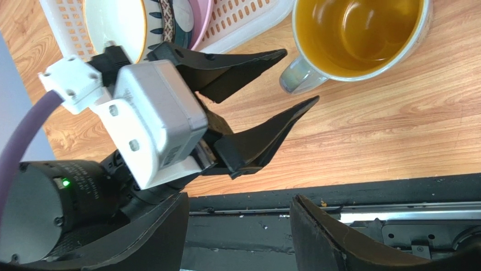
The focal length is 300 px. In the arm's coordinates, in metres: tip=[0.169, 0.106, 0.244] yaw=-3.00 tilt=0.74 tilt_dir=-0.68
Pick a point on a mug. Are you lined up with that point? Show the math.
Mug: at (356, 35)
Where the gripper would land if it went straight down: (349, 115)
Gap right in the image ≈ 0.000 m
Gap up in the image ≈ 0.084 m
Image right, in the arm's axes = (cos(yaw), sin(yaw)) = (cos(-3.00), sin(-3.00)) = (-0.990, -0.141)
Image up, in the arm's axes = (-sin(yaw), cos(yaw)) = (0.141, -0.990)
Move = gap right * image right + gap up * image up = 0.000 * (-0.990, -0.141) + 0.084 * (0.141, -0.990) = (0.012, -0.083) m
New position = tip + move = (0.169, 0.106) + (0.012, -0.083) = (0.181, 0.023) m
Length of the move = sqrt(0.012^2 + (-0.083)^2) = 0.084 m
Lined up (within 0.02 m)? 0.084 >= 0.02, so no
